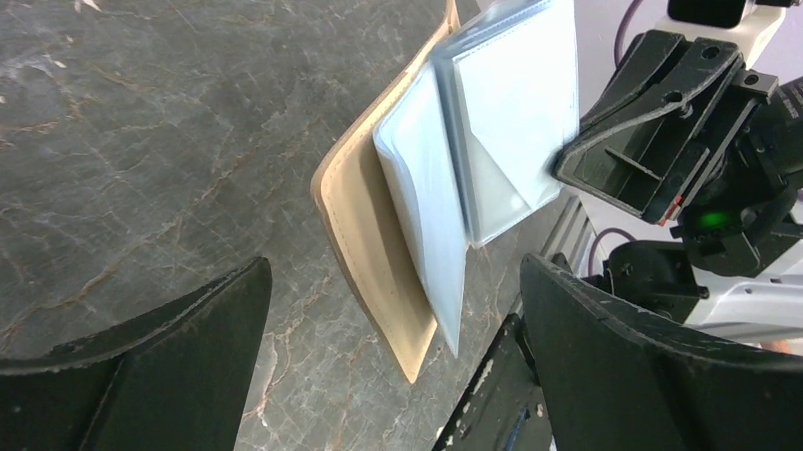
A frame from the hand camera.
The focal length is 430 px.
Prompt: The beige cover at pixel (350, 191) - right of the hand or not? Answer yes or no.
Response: No.

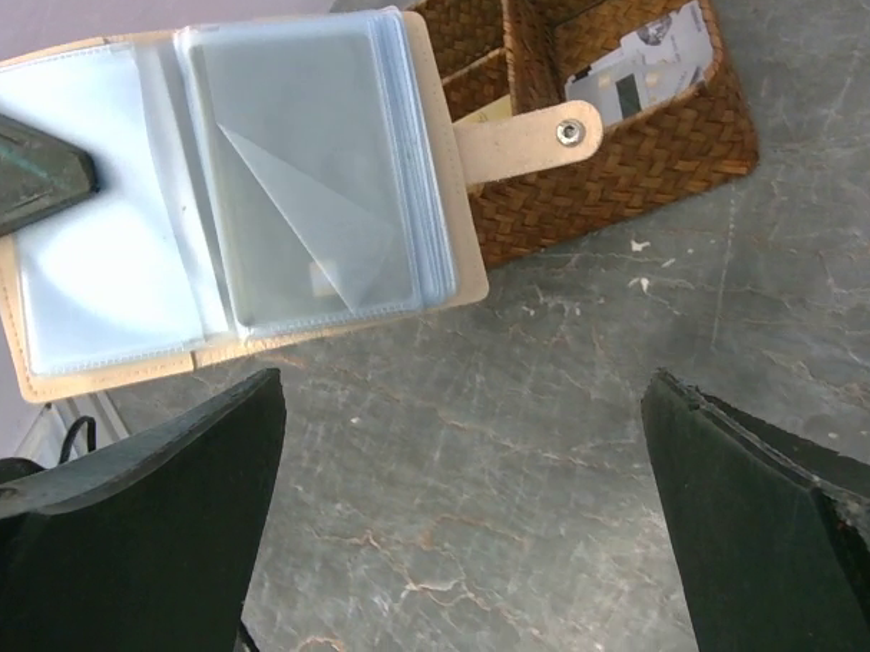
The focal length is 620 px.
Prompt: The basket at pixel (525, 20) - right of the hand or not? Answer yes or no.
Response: Yes.

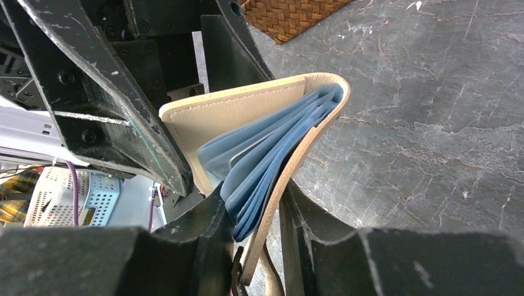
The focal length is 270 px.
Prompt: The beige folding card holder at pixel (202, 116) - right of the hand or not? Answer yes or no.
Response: No.

